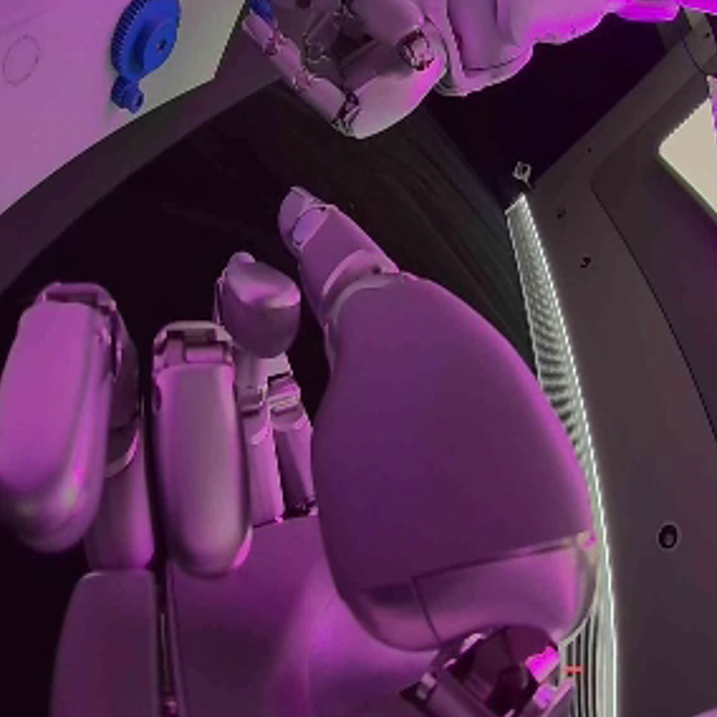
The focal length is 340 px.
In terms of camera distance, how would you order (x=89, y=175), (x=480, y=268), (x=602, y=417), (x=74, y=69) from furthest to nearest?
(x=480, y=268)
(x=602, y=417)
(x=89, y=175)
(x=74, y=69)

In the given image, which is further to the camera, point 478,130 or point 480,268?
point 478,130

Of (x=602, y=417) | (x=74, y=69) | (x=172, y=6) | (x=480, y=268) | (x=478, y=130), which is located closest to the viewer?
(x=74, y=69)

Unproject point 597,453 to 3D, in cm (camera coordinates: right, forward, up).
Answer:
(121.0, 148.5, -41.0)

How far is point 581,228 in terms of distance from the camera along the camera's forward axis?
204.9 cm

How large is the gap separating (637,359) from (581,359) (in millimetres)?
346

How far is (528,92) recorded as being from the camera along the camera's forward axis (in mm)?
2152

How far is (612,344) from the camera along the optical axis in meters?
1.61

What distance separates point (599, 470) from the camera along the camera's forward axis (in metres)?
1.44

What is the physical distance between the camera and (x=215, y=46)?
285 mm

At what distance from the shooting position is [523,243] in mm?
2534

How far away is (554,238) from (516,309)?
631mm

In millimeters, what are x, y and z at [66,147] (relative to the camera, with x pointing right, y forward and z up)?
(-213, 170, 118)

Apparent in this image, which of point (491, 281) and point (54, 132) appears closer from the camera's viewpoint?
point (54, 132)

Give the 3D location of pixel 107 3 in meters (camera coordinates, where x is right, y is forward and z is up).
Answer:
(-0.150, 0.122, 0.167)

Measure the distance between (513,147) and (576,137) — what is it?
0.58 meters

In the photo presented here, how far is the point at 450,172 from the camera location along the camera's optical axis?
2.11 m

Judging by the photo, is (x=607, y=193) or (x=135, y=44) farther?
(x=607, y=193)

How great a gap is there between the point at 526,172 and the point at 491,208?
0.51 m

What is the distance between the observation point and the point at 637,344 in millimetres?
1473

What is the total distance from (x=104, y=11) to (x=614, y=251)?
244.2cm

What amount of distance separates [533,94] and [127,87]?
2927 millimetres

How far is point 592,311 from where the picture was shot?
1.79 metres
